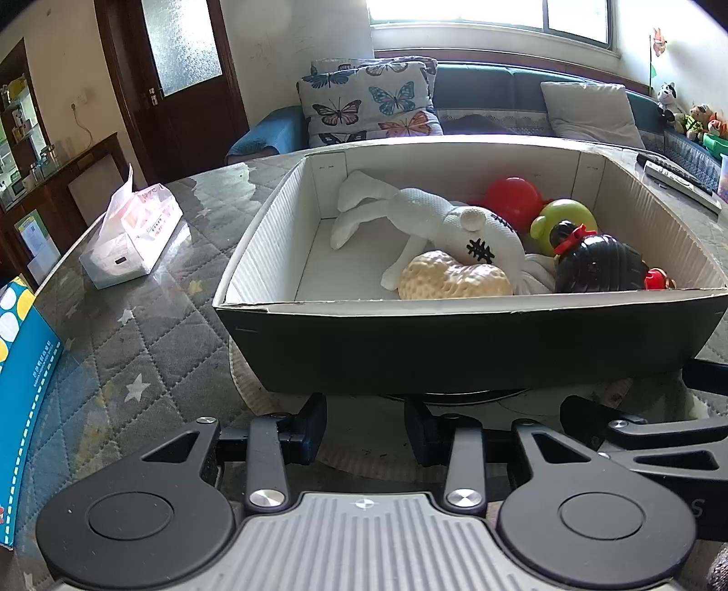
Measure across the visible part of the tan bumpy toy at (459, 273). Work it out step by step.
Actual span ≈ 5.8 cm
Edge pixels: (400, 276), (502, 271)
Apparent span = √((502 − 400)² + (276 − 271)²) = 102 px
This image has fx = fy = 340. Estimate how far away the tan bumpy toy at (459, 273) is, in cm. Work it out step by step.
Depth = focal length × actual span / apparent span = 340 × 5.8 / 102 = 19.3 cm
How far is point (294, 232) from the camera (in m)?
0.24
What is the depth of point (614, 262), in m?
0.14
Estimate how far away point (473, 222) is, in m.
0.19
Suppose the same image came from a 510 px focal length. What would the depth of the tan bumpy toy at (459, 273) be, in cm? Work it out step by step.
Depth = focal length × actual span / apparent span = 510 × 5.8 / 102 = 29.0 cm
